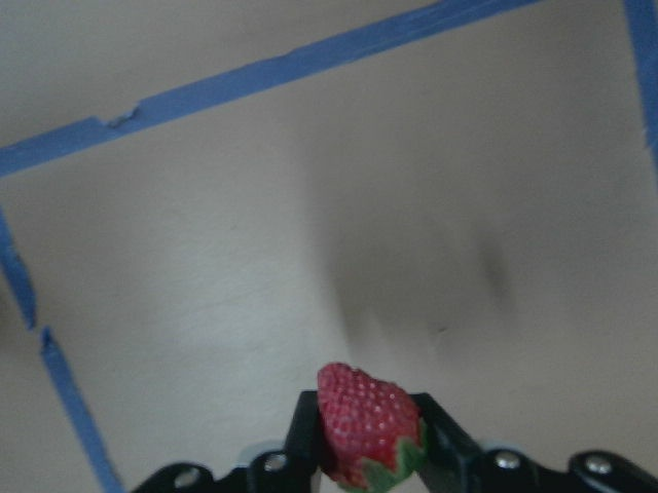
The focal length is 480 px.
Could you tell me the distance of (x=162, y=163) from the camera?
0.572 ft

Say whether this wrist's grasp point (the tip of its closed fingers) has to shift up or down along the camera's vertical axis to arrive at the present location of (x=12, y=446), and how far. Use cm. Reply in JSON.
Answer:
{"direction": "down", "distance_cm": 2.6}

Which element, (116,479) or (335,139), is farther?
(116,479)

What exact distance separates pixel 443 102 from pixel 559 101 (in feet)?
0.130

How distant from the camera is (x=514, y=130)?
167mm

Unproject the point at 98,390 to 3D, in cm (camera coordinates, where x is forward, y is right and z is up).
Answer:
(19.3, -9.4, -5.8)

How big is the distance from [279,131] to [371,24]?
48 millimetres

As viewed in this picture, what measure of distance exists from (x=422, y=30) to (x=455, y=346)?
115 mm

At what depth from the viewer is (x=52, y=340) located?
0.189 m

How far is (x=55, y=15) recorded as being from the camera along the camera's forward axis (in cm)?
16.6

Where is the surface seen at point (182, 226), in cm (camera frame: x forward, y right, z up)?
(17.9, -5.5, 0.8)

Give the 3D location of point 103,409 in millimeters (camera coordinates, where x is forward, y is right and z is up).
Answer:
(194, -93, -66)

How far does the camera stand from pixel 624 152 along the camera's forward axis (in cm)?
16.6

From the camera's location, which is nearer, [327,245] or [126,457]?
[327,245]

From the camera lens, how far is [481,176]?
0.558 ft

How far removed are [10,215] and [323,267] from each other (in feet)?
0.394

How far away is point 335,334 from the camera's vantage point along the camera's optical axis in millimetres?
184

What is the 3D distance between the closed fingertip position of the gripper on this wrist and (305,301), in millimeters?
48

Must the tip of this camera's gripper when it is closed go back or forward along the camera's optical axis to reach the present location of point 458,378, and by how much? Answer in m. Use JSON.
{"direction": "forward", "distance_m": 0.025}

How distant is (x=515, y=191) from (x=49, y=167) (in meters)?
0.170

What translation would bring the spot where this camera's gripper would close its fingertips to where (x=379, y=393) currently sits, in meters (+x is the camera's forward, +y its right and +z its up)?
(-0.027, 0.002, 0.017)

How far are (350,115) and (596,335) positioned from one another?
12.3 cm

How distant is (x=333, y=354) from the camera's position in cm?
18.6

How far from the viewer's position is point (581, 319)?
0.586ft

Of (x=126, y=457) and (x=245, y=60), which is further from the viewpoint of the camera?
(x=126, y=457)
